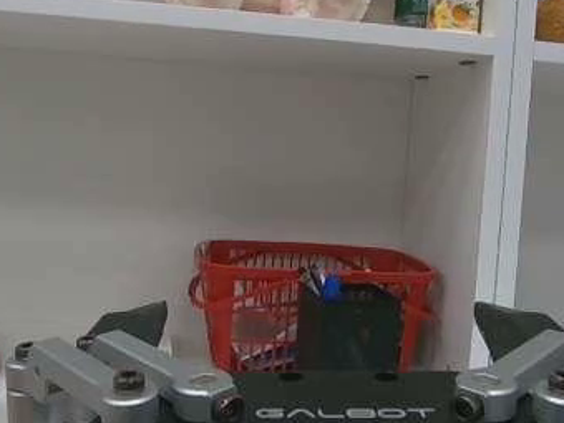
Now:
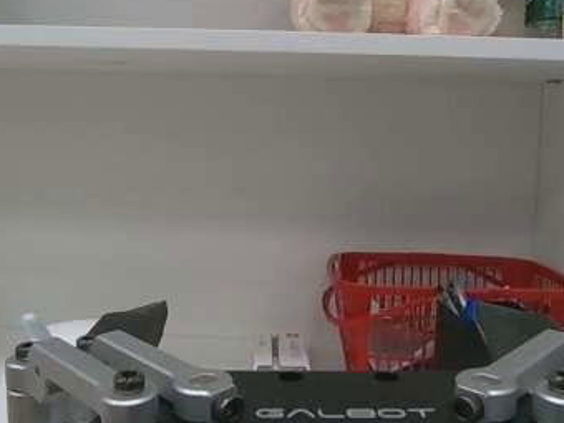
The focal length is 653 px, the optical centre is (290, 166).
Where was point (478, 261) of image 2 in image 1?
[347, 251]
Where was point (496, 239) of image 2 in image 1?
[364, 229]
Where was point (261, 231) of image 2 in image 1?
[130, 217]
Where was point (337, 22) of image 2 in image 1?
out of view
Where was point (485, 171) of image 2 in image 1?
[355, 163]
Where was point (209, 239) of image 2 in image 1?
[75, 224]
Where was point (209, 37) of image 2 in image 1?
[74, 4]
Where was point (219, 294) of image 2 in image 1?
[84, 282]
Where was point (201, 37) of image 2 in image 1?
[65, 3]
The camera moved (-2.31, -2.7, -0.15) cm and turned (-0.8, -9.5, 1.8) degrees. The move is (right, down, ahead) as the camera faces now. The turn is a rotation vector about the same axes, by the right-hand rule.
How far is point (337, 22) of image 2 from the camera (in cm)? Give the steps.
Match in image 1: out of view, so can't triangulate
Depth ≈ 57.6 cm
